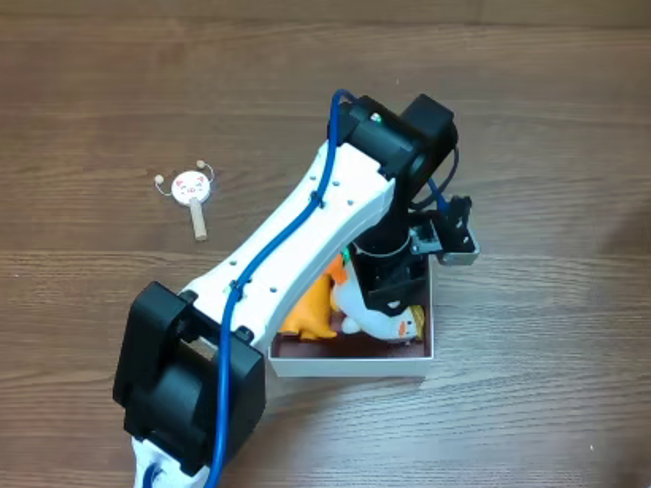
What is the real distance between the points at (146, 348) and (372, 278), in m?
0.277
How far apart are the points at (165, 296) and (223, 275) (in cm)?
4.0
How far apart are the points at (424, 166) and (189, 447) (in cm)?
27.7
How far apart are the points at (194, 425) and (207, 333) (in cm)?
6.3
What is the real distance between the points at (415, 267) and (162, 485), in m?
0.305
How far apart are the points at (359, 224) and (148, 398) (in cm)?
19.8
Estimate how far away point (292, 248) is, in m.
0.503
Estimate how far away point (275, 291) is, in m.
0.488
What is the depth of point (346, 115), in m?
0.565
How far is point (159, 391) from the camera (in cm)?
50.4
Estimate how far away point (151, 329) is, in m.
0.466
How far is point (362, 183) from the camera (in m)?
0.538
